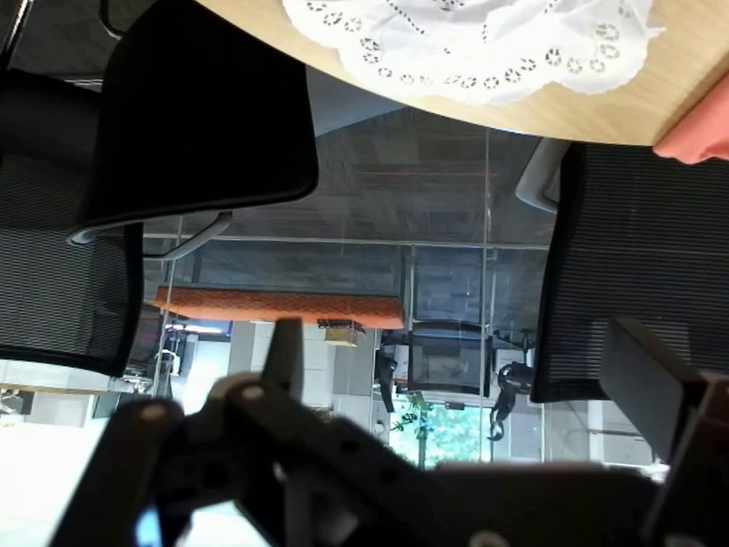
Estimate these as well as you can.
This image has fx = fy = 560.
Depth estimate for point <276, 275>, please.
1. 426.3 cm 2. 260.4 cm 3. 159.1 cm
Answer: 1
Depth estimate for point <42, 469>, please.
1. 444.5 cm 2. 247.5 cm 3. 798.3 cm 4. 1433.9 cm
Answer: 1
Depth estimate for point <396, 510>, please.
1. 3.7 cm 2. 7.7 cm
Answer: 2
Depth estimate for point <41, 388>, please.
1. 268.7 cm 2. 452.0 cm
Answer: 2
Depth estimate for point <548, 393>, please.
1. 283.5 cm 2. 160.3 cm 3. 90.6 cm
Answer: 3
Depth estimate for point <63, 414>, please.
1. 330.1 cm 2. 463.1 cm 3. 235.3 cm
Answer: 2
